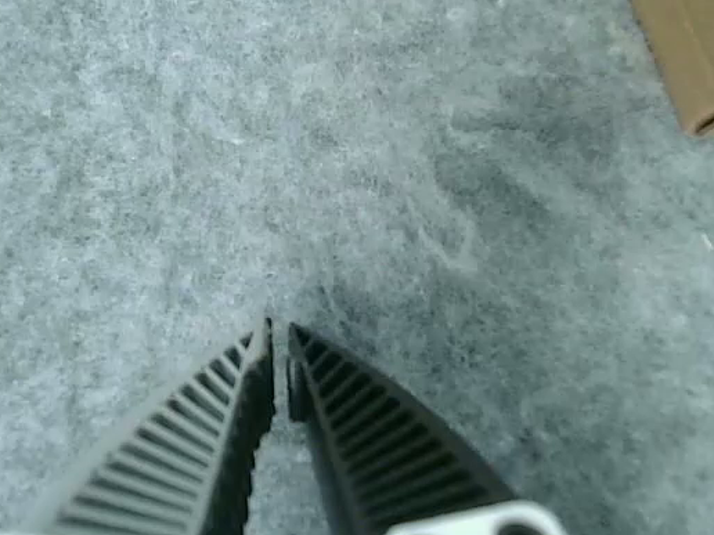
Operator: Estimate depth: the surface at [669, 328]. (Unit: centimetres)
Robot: 14.9
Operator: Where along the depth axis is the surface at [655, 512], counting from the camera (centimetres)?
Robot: 13.8
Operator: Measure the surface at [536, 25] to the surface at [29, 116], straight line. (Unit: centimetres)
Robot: 13.6
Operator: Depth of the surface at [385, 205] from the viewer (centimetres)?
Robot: 15.4
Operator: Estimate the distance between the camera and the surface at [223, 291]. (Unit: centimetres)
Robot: 14.8
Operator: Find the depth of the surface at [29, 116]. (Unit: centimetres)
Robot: 16.3
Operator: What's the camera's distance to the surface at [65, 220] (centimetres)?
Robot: 15.2
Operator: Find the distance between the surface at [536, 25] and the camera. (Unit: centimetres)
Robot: 16.8
